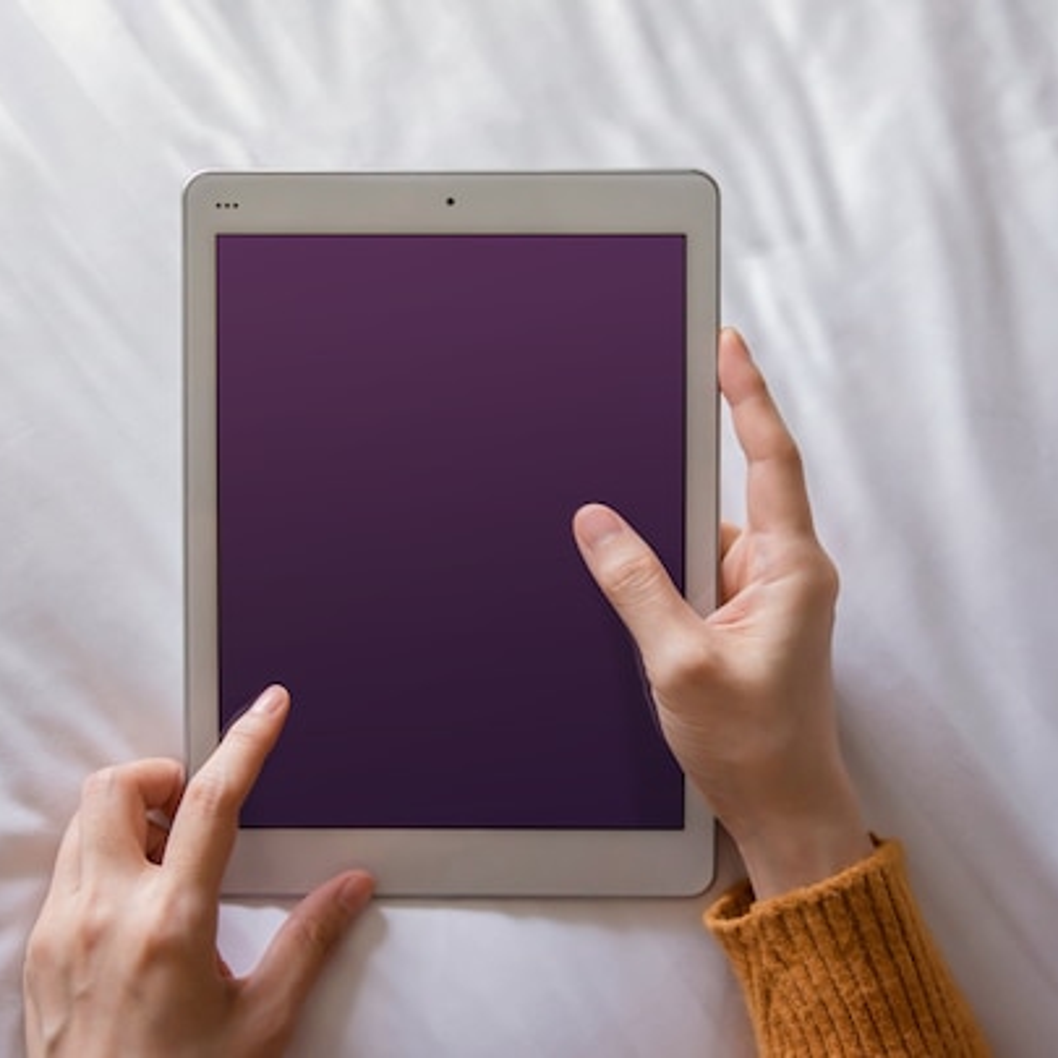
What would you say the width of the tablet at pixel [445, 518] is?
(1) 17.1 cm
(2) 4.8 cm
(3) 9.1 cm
(1)
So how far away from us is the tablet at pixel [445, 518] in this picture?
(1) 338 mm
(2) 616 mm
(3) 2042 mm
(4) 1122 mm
(2)
